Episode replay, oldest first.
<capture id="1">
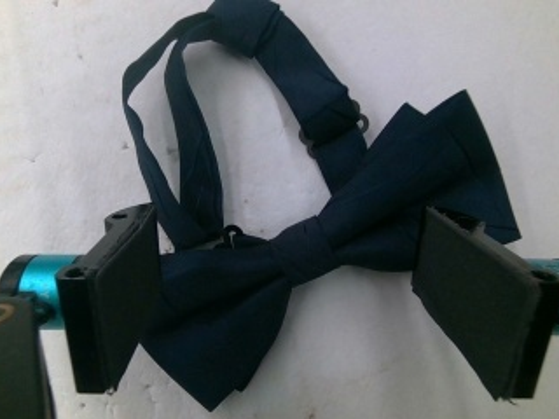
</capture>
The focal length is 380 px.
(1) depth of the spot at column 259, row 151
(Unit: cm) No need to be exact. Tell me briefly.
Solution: 14cm from the camera.
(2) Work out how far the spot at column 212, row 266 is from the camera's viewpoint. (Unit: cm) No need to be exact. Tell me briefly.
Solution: About 11cm.
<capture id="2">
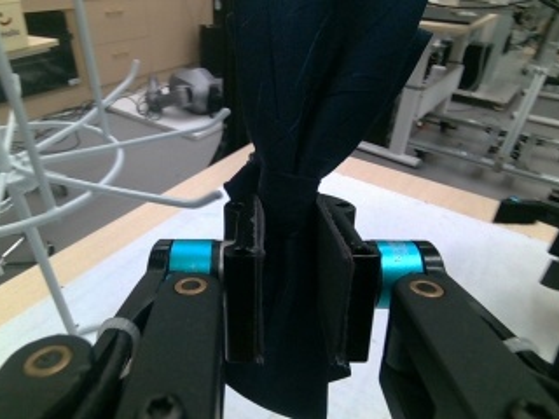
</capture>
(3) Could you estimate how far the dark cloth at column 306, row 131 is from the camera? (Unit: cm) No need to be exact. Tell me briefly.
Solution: The camera is 9cm from the dark cloth at column 306, row 131.
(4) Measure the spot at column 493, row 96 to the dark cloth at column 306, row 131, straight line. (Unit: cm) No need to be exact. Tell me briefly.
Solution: Close to 339cm.
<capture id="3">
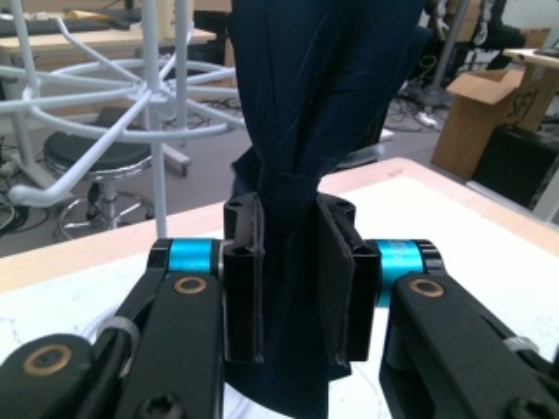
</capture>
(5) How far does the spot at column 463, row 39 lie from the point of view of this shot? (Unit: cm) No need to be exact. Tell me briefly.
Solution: Approximately 334cm.
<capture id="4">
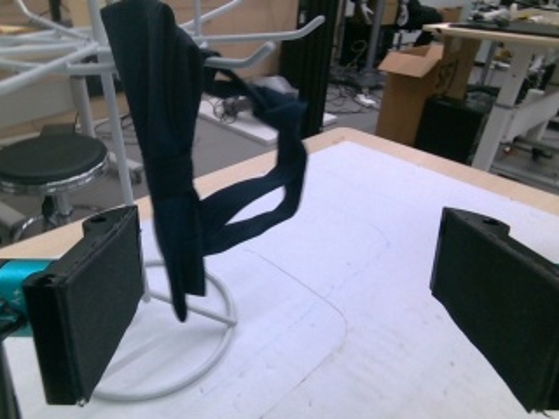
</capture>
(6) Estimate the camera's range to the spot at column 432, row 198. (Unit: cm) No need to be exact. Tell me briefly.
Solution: 49cm or so.
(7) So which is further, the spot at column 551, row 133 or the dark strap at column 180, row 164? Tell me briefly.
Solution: The farther one is the spot at column 551, row 133.
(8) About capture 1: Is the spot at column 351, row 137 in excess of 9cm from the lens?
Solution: Yes.
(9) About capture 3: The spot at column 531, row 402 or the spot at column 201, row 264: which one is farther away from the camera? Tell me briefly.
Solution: The spot at column 201, row 264 is further.
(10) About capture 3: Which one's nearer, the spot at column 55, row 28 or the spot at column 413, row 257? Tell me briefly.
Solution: The spot at column 413, row 257, I think.
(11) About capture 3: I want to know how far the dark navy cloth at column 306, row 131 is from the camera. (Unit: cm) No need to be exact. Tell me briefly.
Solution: It's about 9cm away.
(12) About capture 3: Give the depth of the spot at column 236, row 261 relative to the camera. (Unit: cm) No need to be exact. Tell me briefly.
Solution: The depth is 8cm.
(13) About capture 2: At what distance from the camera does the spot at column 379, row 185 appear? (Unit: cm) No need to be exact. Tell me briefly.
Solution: Approximately 60cm.
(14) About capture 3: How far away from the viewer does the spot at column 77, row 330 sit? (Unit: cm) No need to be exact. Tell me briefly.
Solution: It's roughly 28cm from the lens.
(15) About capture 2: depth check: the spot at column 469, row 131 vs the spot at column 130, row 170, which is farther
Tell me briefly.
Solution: The farther one is the spot at column 469, row 131.
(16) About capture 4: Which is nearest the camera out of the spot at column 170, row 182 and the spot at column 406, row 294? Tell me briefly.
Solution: It looks like the spot at column 170, row 182 is nearer.
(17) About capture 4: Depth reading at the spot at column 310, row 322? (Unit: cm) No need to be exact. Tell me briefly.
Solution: Maybe 30cm.
